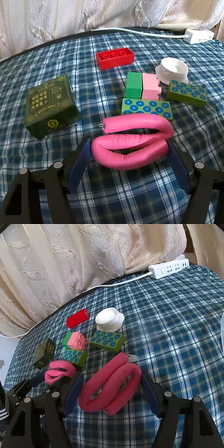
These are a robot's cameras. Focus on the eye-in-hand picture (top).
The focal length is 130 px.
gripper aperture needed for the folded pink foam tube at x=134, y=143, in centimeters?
It's about 6.7 centimetres across.
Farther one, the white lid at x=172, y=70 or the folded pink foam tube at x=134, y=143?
The white lid.
